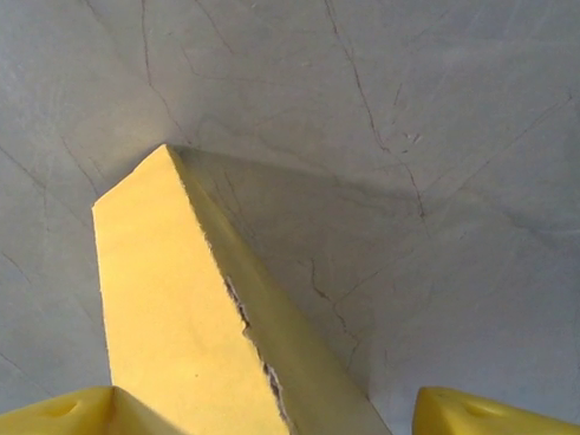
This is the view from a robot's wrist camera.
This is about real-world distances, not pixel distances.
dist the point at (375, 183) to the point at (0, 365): 18.2 cm
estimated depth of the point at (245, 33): 12.0 cm
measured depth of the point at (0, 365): 19.9 cm
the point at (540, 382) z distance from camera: 28.7 cm
